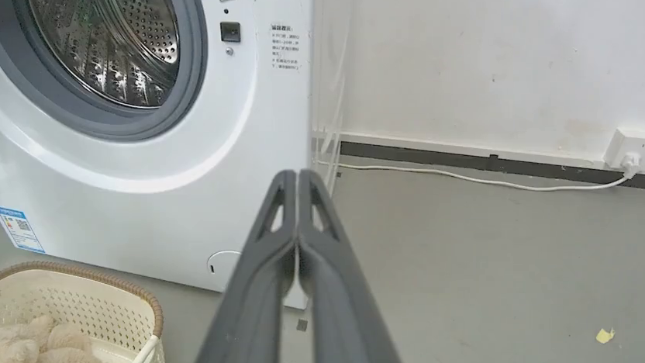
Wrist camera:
distance from camera to the surface at (484, 90) = 0.918 meters.
distant one of the surface at (635, 70), the surface at (635, 191) = The surface at (635, 191).
the wall socket at (635, 148) camera distance = 0.910 meters.
sensor-to-surface at (484, 134) distance = 0.982 meters.
the wall socket at (635, 148)–the surface at (474, 12) distance = 0.490 meters.
the surface at (484, 134) ↔ the surface at (635, 191) distance = 0.394 meters.
distance from camera to the surface at (554, 253) = 0.820 meters.
lens-to-surface at (474, 12) distance = 0.827 meters.
